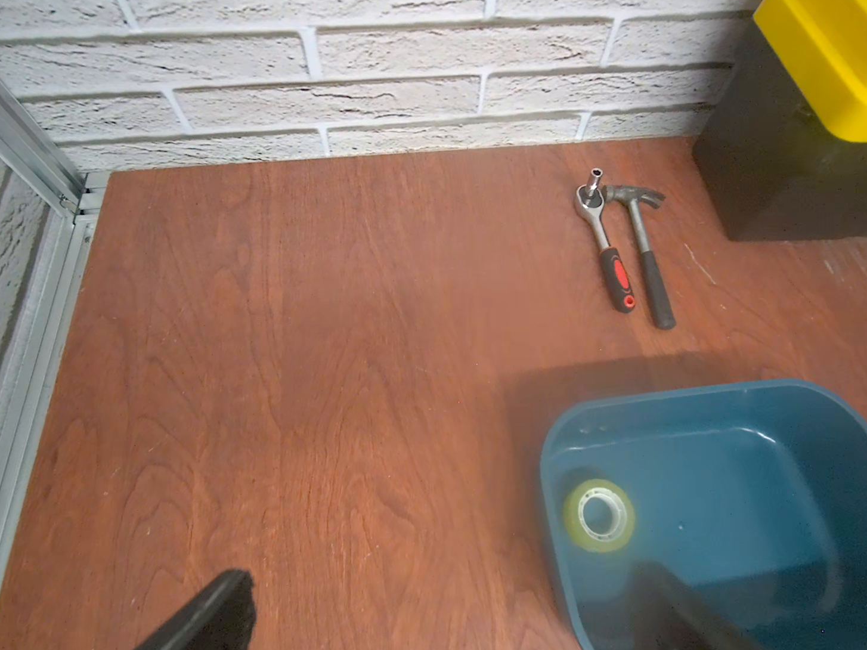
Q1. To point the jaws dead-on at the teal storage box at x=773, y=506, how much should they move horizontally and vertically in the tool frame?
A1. 26.2 centimeters to the right, then 16.2 centimeters down

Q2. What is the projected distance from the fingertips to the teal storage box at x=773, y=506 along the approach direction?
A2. Approx. 17.0 centimeters

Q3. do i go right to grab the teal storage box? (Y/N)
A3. Y

